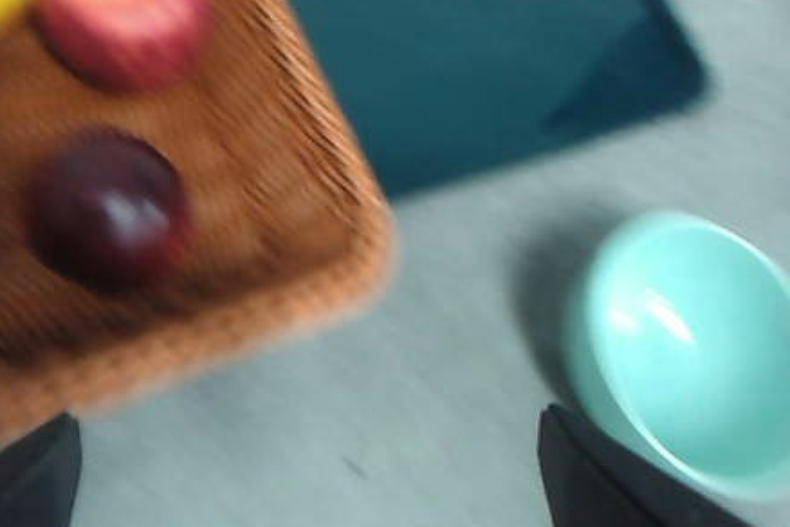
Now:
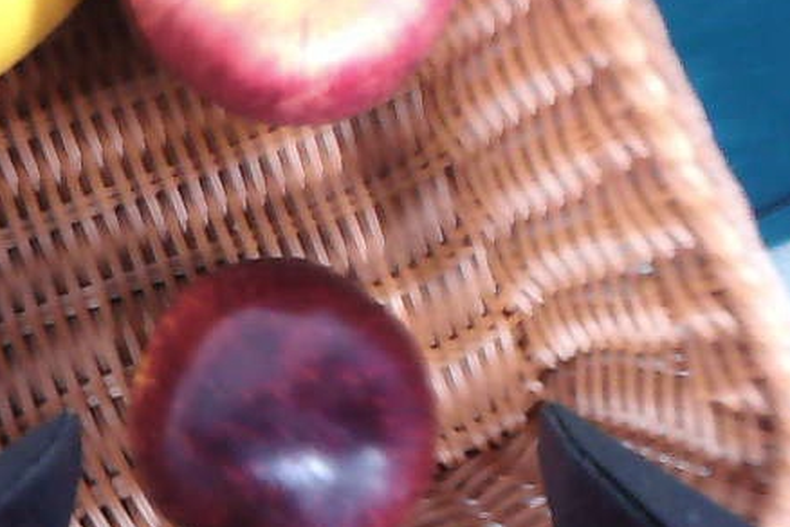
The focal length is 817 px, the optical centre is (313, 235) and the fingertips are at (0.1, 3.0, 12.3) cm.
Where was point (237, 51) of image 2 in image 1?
[97, 27]
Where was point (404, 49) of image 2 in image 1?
[179, 34]
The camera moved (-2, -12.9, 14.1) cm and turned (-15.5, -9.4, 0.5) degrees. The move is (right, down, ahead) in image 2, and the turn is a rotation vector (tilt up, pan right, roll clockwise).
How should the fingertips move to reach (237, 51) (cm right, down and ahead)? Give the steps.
Match in image 1: (97, 27)
Lens distortion: small
With the camera's turn undone = (97, 27) rotated by (15.5, 9.4, -0.5) degrees = (217, -220)
Disparity in y = -220 − 51 = -271 px
Pixels from centre = -220 − 235 = -455 px
Depth = (focal length × move down − pixels from centre × move ahead) / disparity = (817 × (-12.9) − (-455) × 14.1) / (-271) = (-10539.3 − (-6415.5)) / (-271) = -4123.8 / (-271) = 15.2 cm
Right of the camera = (x − centre x) × depth / focal length = (237 − 313) × 15.2 / 817 = -1.4 cm
Down from the camera = (y − centre y) × depth / focal length = (51 − 235) × 15.2 / 817 = -3.4 cm
From the fingertips = (right, down, depth) − fingertips = (-1.4, -3.4, 15.2) − (0.1, 3.0, 12.3) = (-1.5, -6.4, 2.9) cm
Is that point where the fingertips would close? no
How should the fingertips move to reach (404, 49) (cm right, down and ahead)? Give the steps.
Match in image 1: (179, 34)
Lens distortion: small
With the camera's turn undone = (179, 34) rotated by (15.5, 9.4, -0.5) degrees = (305, -218)
Disparity in y = -218 − 49 = -267 px
Pixels from centre = -218 − 235 = -453 px
Depth = (focal length × move down − pixels from centre × move ahead) / disparity = (817 × (-12.9) − (-453) × 14.1) / (-267) = (-10539.3 − (-6387.3)) / (-267) = -4152 / (-267) = 15.6 cm
Right of the camera = (x − centre x) × depth / focal length = (404 − 313) × 15.6 / 817 = 1.7 cm
Down from the camera = (y − centre y) × depth / focal length = (49 − 235) × 15.6 / 817 = -3.6 cm
From the fingertips = (right, down, depth) − fingertips = (1.7, -3.6, 15.6) − (0.1, 3.0, 12.3) = (1.6, -6.6, 3.3) cm
Is that point where the fingertips would close? no
